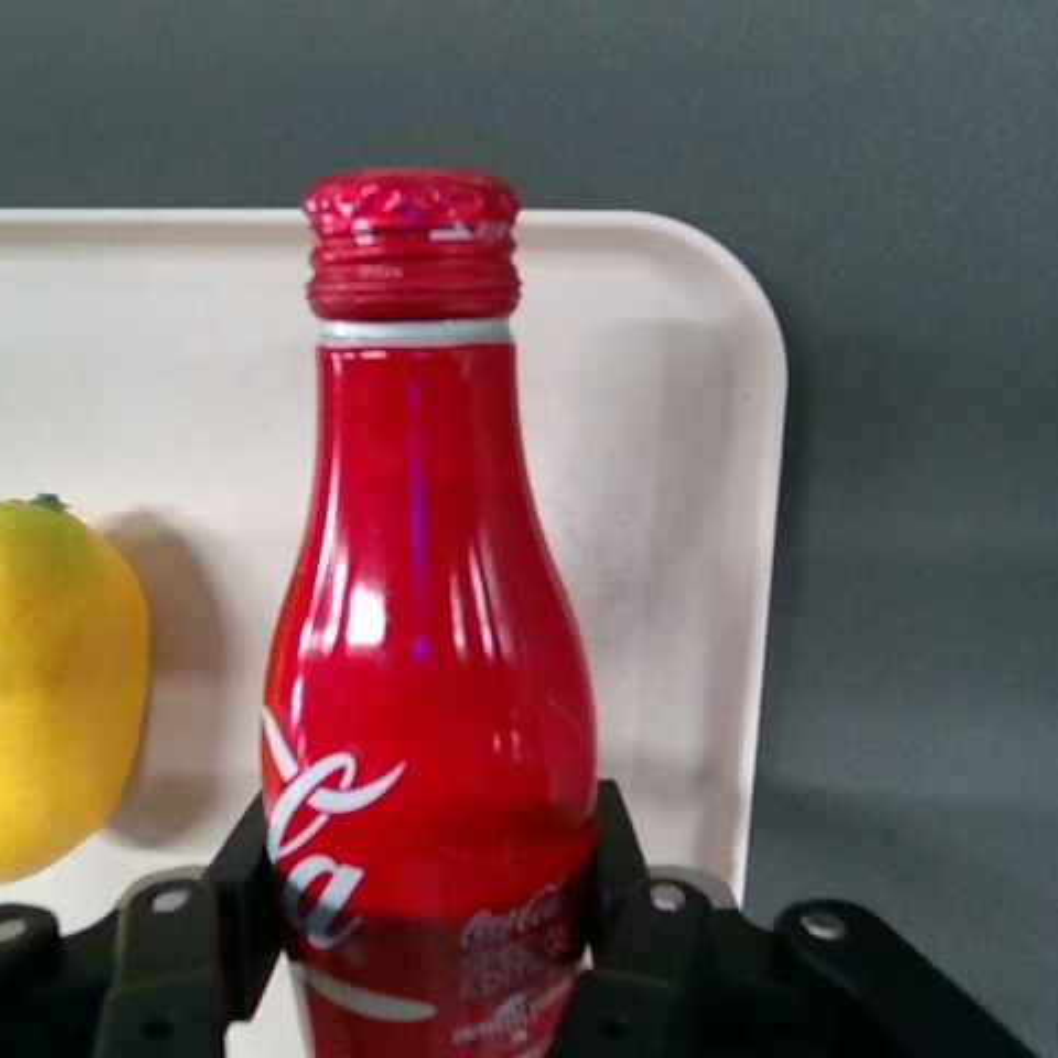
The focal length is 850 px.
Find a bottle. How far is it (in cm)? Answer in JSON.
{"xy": [426, 695], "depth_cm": 11.4}
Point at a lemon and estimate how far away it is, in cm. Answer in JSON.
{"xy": [12, 677], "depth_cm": 16.4}
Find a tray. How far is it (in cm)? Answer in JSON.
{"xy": [113, 362], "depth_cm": 21.4}
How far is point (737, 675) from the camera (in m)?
0.189
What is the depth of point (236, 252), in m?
0.208
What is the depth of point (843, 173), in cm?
18.6
